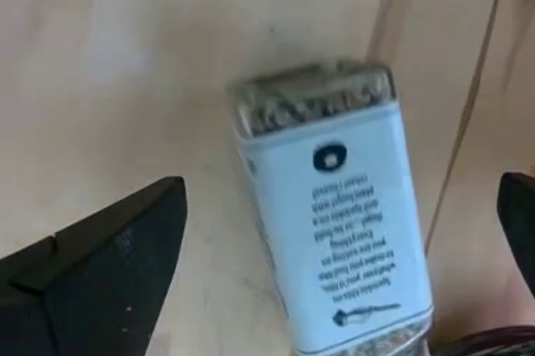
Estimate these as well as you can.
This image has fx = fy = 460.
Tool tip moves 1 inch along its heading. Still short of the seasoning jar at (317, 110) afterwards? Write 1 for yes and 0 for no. 0
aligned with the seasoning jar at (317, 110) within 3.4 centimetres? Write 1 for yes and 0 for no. 1
